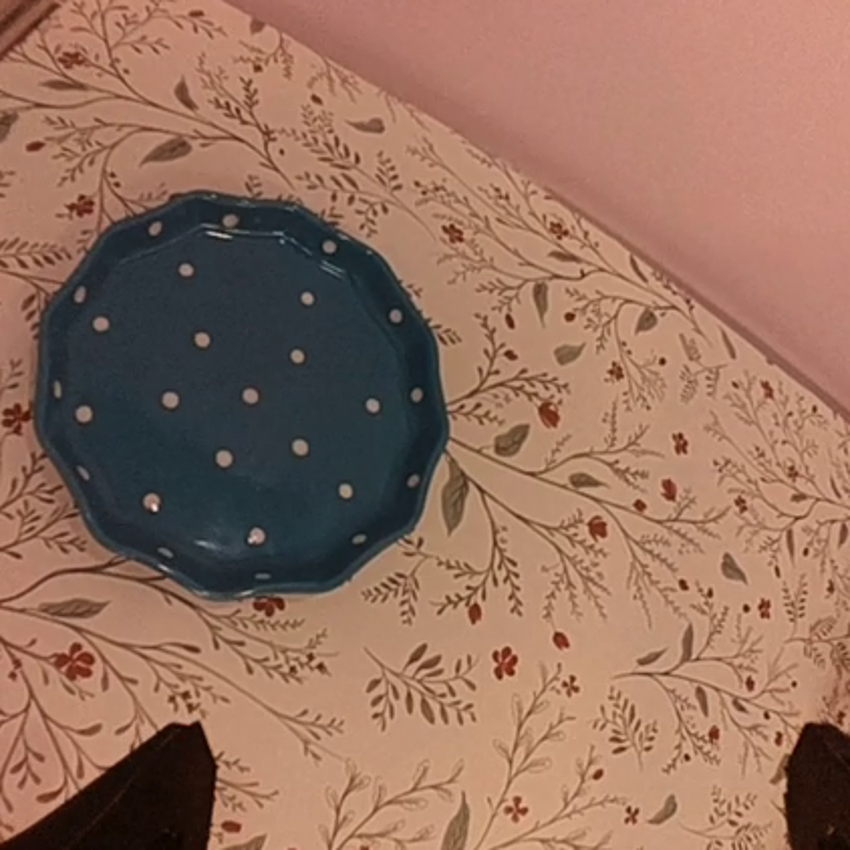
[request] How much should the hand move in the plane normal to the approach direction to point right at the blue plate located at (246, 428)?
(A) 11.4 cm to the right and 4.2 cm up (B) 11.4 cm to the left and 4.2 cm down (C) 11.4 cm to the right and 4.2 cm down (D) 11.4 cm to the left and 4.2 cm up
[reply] B
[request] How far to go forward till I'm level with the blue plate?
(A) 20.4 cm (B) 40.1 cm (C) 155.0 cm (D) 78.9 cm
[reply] A
